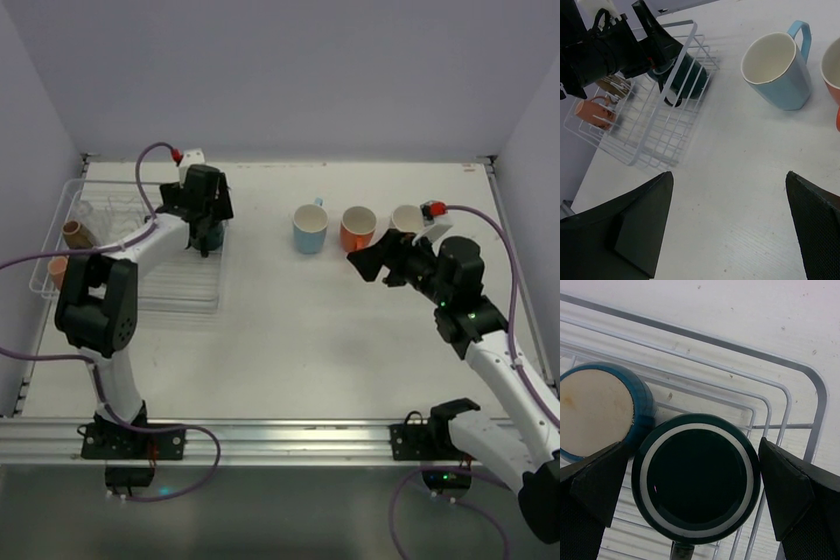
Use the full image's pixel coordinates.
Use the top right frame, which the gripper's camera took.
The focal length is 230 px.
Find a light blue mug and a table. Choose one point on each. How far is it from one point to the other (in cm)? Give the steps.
Light blue mug: at (778, 67), depth ~ 34.7 cm
Table: at (743, 146), depth ~ 41.6 cm
Gap in the image plane ~ 13.0 cm
Depth gap = 41.6 - 34.7 = 6.9 cm
Total distance = sqrt(gap in the image plane**2 + depth gap**2) = sqrt(13.0**2 + 6.9**2) = 14.7 cm
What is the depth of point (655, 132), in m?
0.581
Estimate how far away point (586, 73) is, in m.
0.322
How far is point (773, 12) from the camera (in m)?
0.484
